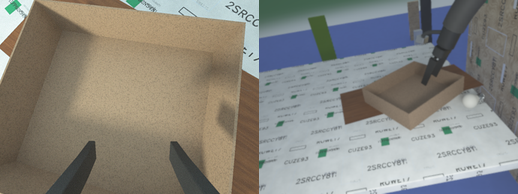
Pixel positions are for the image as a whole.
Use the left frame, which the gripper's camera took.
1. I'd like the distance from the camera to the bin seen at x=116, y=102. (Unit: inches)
8.8 in.
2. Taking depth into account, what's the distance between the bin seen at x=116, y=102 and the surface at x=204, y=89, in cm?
15.7 cm.
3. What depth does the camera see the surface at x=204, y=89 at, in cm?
21.1 cm.
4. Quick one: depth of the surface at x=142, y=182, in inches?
7.7 in.
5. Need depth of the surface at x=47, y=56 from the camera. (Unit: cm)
24.5 cm.
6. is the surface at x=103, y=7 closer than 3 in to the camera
Nope.
